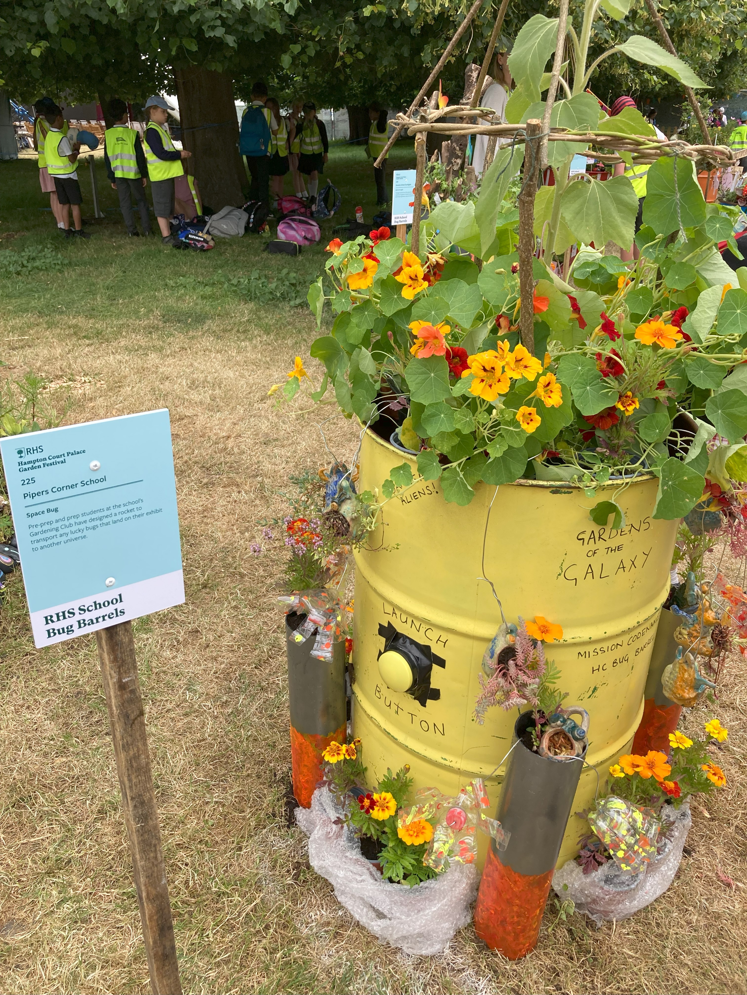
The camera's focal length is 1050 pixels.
the yellow oil drum at x=466, y=618 width, estimated (meters):
0.68
the bubble wrap at x=380, y=895 longest visible dimension (meters):
0.38
line length the yellow oil drum at x=466, y=618 to the bubble wrap at x=380, y=895 (meters):
0.62
